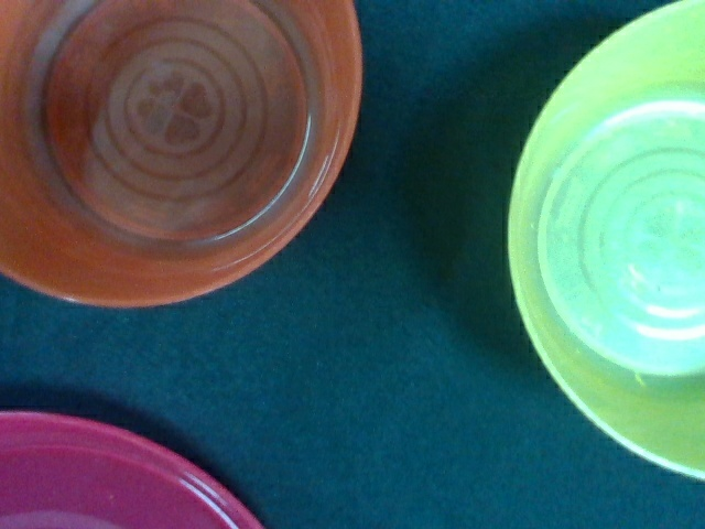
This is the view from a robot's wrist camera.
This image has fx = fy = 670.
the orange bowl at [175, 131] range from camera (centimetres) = 21.4
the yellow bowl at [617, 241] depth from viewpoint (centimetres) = 21.2
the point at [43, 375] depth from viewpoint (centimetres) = 21.7
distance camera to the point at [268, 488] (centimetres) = 21.6
